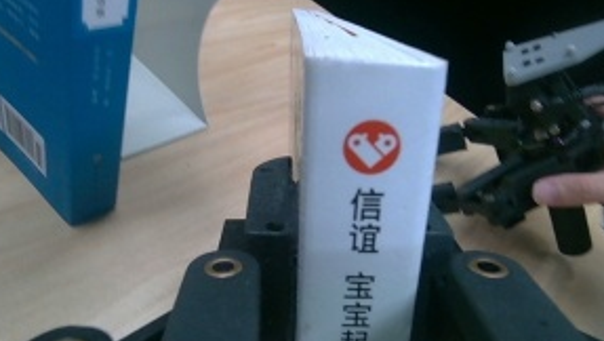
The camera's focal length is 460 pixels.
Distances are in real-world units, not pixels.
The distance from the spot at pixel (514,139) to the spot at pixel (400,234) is 30.6 cm.
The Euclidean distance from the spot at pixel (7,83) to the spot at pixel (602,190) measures 33.3 cm.
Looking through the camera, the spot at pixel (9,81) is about 21.1 cm away.
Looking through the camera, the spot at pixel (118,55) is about 18.8 cm away.
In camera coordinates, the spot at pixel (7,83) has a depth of 21.3 cm.
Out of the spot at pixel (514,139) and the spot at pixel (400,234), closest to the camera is the spot at pixel (400,234).
